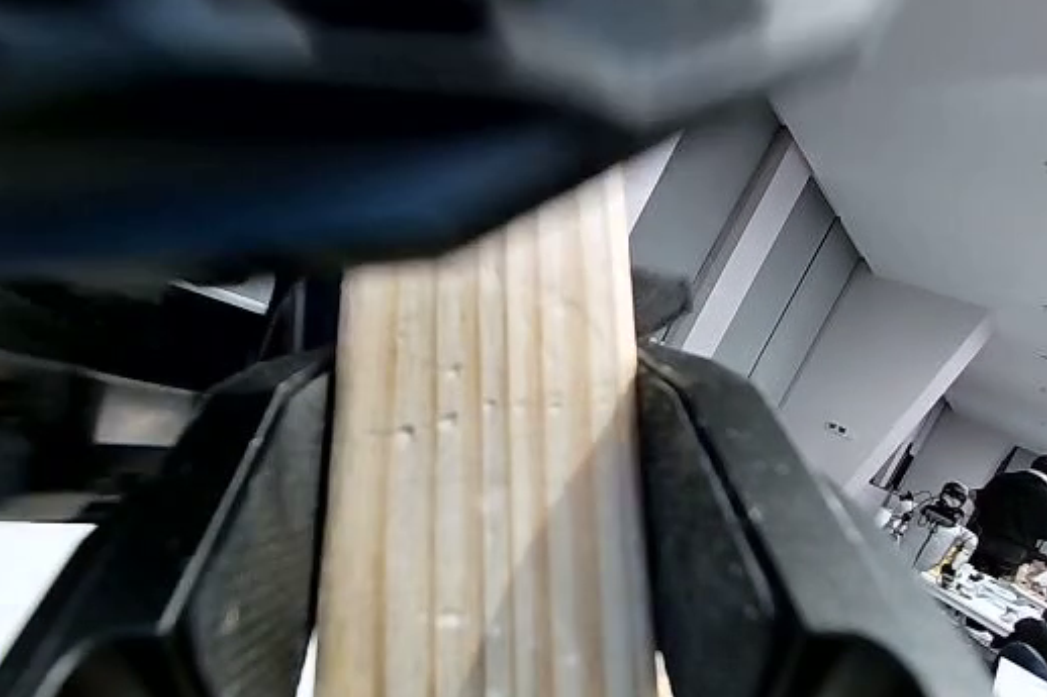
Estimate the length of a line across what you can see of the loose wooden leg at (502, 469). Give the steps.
Actual span: about 3.9 cm
Edges: (332, 469), (633, 469)
Span in the image = 633 - 332 = 301 px
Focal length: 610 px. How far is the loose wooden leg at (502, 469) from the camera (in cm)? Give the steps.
Depth = focal length * actual span / span in the image = 610 * 3.9 / 301 = 7.9 cm
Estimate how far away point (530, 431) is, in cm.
8.1
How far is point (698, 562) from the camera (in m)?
0.07
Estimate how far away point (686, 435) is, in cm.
7.0
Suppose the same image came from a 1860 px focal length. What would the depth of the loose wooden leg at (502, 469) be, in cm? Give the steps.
Depth = focal length * actual span / span in the image = 1860 * 3.9 / 301 = 24.1 cm
